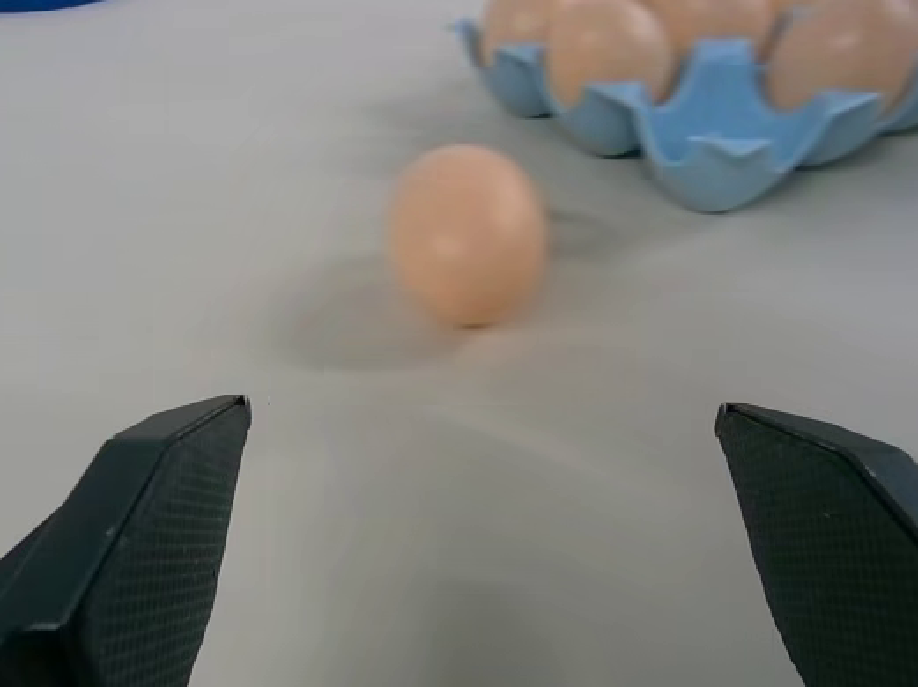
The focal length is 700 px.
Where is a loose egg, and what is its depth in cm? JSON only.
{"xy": [469, 233], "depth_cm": 15.9}
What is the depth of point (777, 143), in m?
0.204
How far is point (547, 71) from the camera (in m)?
0.228
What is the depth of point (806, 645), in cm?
7.8
